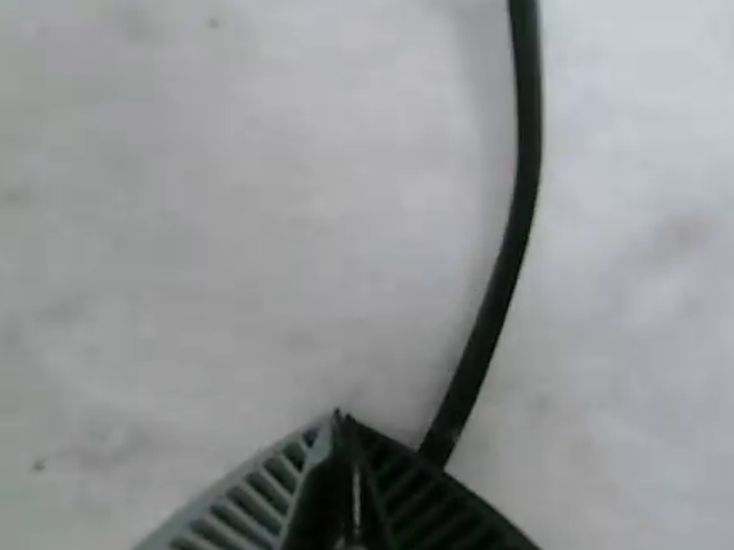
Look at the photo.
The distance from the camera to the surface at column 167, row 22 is 9 cm.
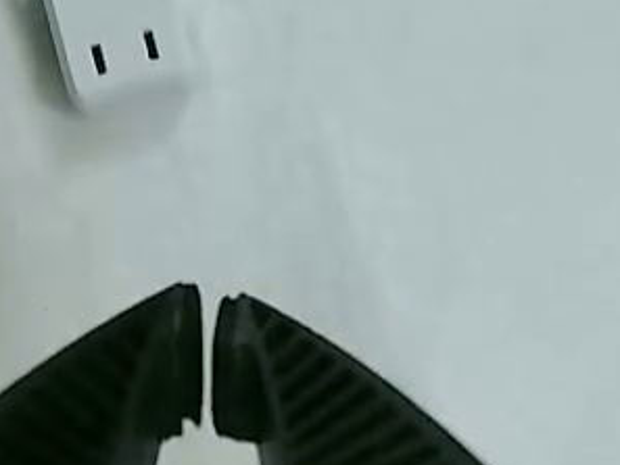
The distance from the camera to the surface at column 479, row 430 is 23 cm.
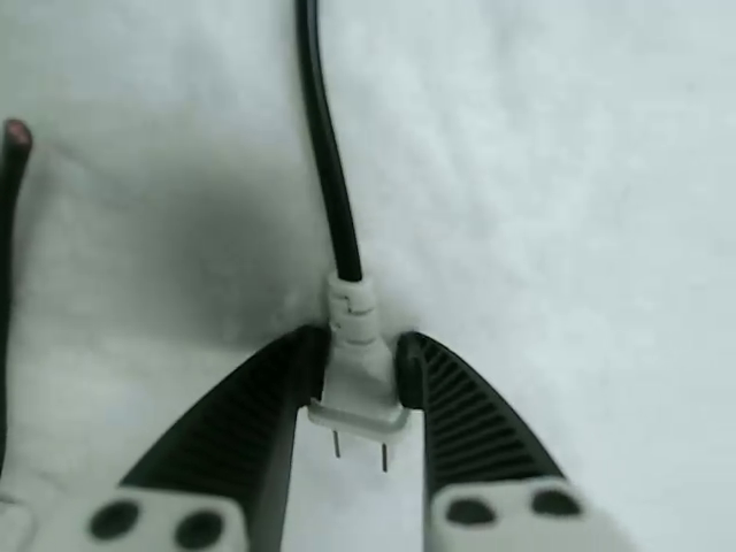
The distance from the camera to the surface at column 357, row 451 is 14 cm.
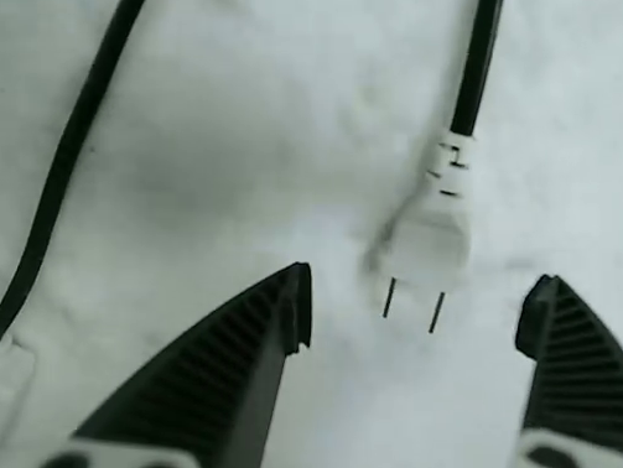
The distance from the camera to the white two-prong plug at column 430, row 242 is 14 cm.
